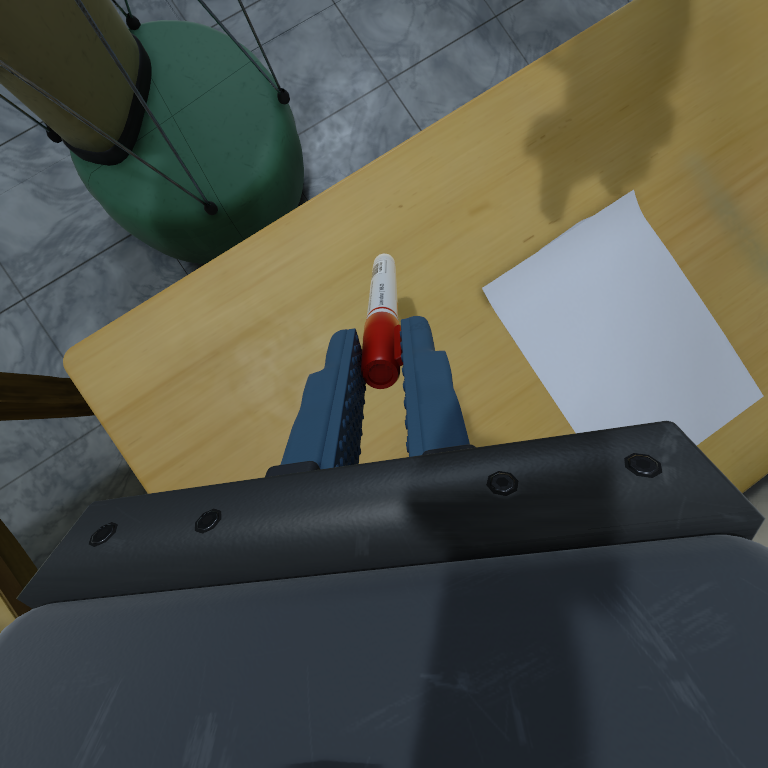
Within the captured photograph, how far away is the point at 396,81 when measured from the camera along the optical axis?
1106mm

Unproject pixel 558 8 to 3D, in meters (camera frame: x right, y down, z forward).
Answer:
(0.541, -1.164, 1.150)

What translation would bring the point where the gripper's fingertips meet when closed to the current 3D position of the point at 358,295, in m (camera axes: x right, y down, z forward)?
(-0.022, -0.062, 0.176)

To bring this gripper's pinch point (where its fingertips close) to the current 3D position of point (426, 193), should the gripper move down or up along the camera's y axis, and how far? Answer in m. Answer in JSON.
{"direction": "up", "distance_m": 0.157}

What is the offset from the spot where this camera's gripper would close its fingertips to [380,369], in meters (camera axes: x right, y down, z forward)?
(-0.001, 0.011, -0.013)

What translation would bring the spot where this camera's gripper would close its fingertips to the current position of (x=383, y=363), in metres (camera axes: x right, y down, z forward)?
(0.000, 0.009, -0.016)

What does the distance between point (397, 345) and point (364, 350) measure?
0.01 m

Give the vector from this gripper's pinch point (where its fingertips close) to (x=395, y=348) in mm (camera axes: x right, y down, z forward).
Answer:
(5, 3, -9)

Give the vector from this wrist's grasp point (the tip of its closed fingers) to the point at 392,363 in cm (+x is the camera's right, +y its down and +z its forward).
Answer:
(0.3, 0.9, -1.6)

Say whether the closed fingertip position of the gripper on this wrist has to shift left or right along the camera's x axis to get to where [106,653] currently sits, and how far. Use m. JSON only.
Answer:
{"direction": "left", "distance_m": 0.036}

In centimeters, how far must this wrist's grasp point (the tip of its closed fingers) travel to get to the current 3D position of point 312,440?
6.7

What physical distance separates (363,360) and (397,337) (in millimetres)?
19

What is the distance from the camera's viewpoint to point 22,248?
1.01m

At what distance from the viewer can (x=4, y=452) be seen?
987 mm

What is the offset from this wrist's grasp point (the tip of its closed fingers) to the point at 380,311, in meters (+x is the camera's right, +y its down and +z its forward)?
(-0.001, -0.017, 0.016)

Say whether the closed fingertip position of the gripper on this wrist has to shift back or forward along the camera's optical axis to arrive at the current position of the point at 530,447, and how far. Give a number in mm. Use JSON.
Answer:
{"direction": "back", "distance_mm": 89}

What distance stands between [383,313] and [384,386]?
40 millimetres

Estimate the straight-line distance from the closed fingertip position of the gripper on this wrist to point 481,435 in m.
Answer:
0.21

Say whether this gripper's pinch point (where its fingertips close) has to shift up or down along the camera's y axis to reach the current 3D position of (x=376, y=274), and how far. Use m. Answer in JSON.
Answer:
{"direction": "up", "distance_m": 0.047}

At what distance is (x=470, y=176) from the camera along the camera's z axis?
1.116ft
